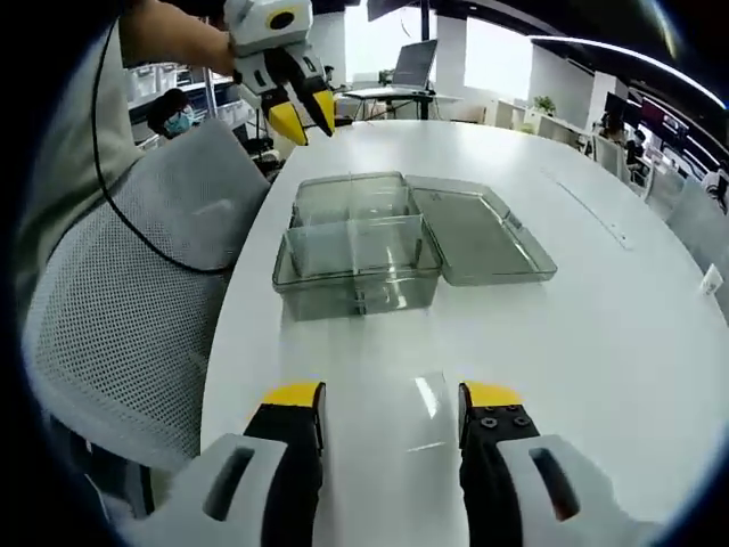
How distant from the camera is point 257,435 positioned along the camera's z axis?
62mm

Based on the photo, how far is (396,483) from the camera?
10.4cm

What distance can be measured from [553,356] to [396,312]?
0.137 m

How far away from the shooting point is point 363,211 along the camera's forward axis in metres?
0.237

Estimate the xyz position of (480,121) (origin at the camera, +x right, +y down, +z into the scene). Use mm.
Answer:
(1853, -2965, 3571)

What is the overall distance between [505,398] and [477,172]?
0.405 m

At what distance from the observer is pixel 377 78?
201.4 centimetres

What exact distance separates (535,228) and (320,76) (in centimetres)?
31.3

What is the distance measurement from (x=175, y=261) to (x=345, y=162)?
0.340 m

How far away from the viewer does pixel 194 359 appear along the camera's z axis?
16.9cm

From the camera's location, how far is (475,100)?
128.70 inches

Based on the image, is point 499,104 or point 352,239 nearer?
point 352,239

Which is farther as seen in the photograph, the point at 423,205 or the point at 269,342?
the point at 423,205

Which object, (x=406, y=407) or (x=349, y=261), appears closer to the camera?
(x=406, y=407)

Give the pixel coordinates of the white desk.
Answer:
(592, 331)

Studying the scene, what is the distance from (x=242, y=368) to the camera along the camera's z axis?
0.154m

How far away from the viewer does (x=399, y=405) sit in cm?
13.9

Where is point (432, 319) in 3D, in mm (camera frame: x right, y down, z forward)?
(39, 32, 184)
